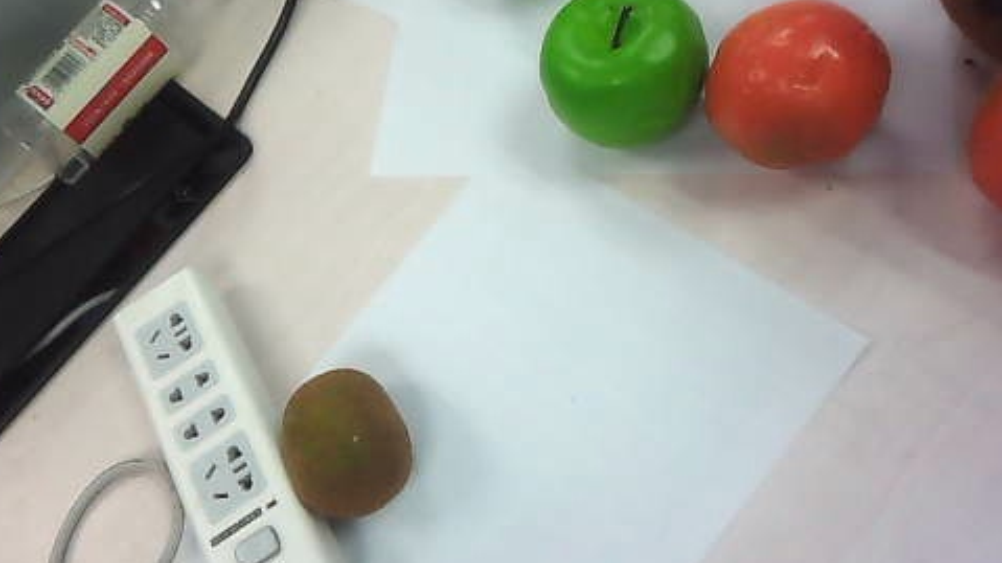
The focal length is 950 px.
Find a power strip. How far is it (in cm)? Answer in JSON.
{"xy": [275, 559], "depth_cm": 44.5}
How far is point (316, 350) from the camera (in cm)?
52.2
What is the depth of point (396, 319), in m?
0.512
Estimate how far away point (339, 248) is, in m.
0.543
